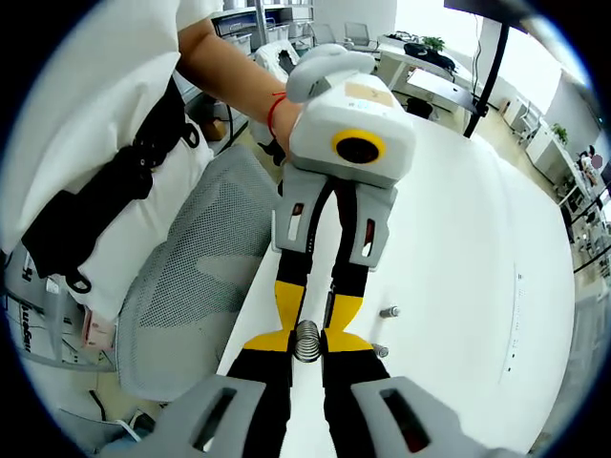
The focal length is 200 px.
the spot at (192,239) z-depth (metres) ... 0.271
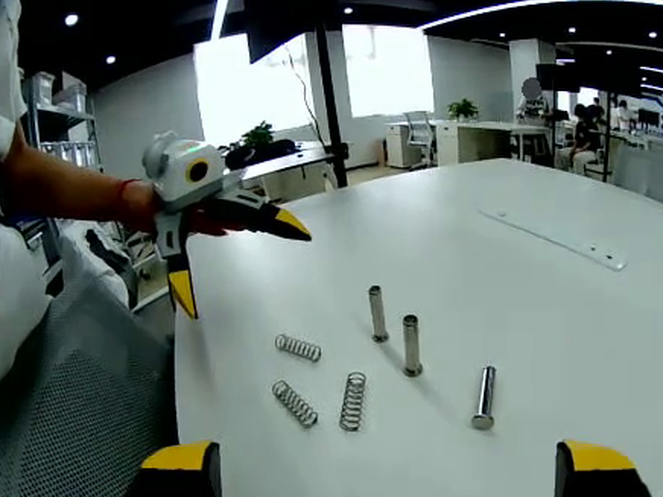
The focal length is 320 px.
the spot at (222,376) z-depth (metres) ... 0.300
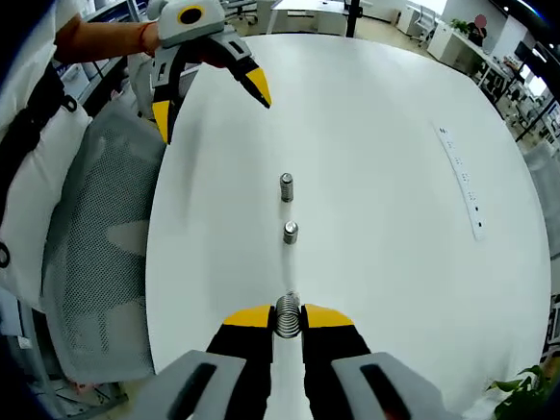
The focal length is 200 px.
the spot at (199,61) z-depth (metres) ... 0.210
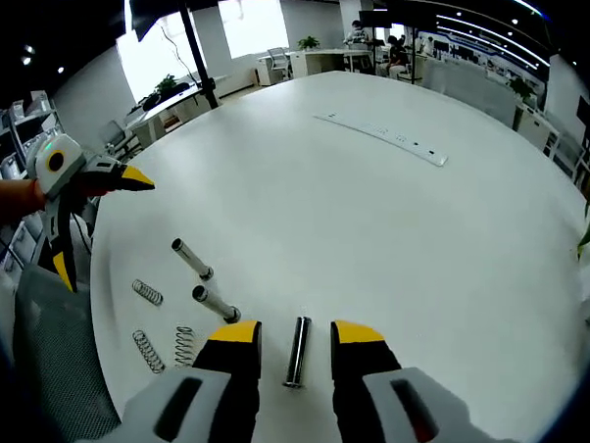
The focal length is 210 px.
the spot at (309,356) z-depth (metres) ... 0.138
